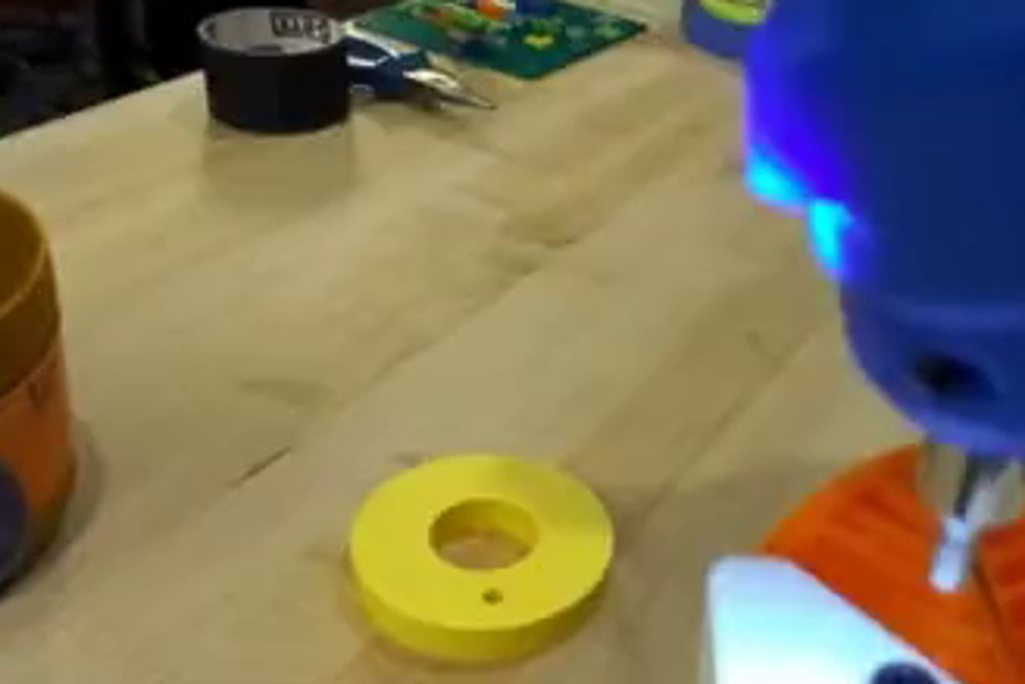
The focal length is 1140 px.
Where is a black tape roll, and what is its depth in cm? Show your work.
Location: (273, 48)
Edge pixels: (204, 71), (345, 71)
Size in the image = 345 − 204 = 141 px
Real size ≈ 8.0 cm
Depth = focal length × real size ÷ size in the image = 1140 × 8.0 ÷ 141 = 64.7 cm
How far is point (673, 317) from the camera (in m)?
0.550
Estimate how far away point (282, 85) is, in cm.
66.1
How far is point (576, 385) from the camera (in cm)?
49.4
